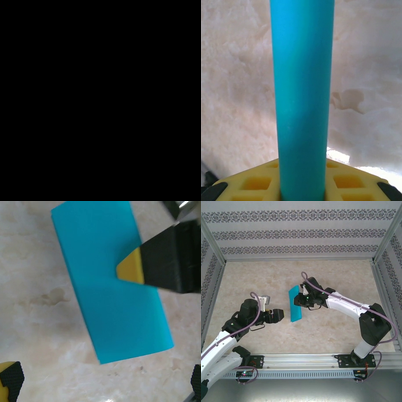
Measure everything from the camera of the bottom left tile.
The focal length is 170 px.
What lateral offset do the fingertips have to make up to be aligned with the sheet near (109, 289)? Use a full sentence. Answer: I need to move sideways to line up with the sheet near (109, 289), and the move is 2 millimetres right.
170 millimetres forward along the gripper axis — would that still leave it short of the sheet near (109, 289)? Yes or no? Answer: no
